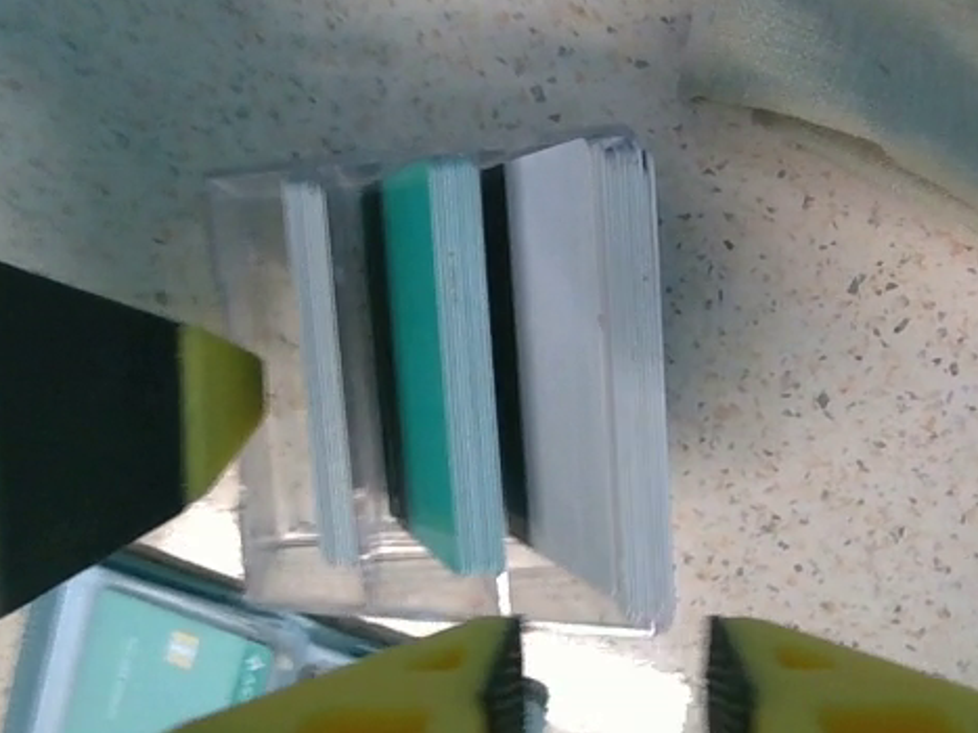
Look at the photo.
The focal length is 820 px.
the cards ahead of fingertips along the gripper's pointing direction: 7.8 cm
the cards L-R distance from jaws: left by 3.4 cm
